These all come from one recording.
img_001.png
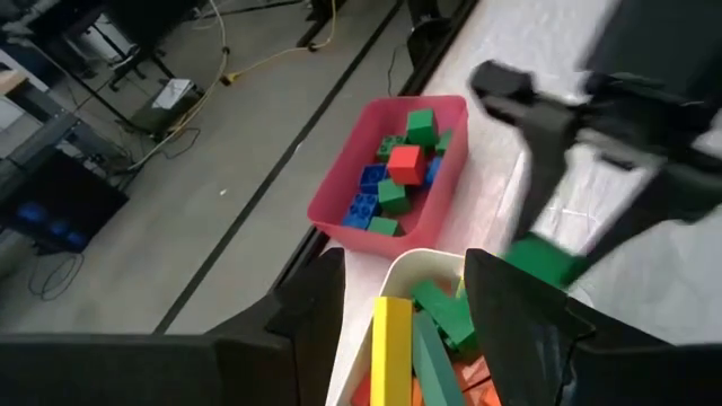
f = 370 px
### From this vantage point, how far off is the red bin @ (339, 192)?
Approximately 41.6 cm.

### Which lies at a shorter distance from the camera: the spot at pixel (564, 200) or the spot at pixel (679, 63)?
Looks like the spot at pixel (679, 63).

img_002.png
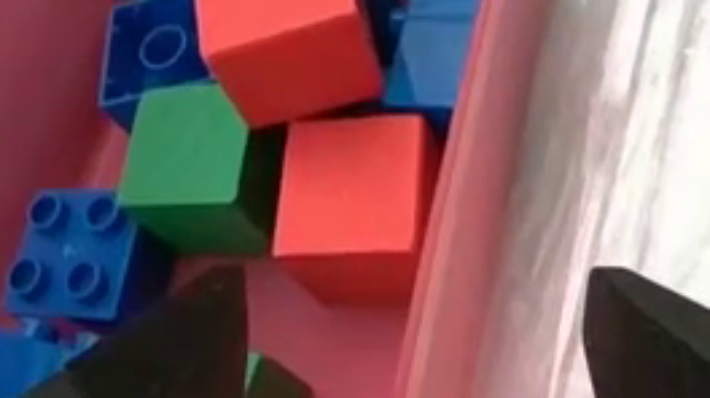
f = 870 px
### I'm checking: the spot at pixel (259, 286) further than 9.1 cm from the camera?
Yes.

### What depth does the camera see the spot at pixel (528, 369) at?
I'd estimate 18.1 cm.

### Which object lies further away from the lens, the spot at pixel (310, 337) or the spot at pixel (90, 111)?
Farther: the spot at pixel (90, 111)

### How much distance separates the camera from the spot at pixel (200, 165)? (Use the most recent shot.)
18.6 cm, roughly.

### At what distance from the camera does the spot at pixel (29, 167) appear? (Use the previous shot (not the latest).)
The depth is 205.4 cm.

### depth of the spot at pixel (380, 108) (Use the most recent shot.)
Approximately 18.6 cm.

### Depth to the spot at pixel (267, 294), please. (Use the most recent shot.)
Approximately 20.5 cm.

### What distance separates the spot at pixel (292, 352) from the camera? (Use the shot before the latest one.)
About 6.0 cm from the camera.

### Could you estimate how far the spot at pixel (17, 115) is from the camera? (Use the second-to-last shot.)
Looks like 236.6 cm.

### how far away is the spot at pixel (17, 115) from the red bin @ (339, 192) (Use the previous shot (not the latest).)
About 302.6 cm.

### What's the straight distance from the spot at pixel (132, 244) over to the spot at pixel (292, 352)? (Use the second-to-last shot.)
Best guess: 246.8 cm.

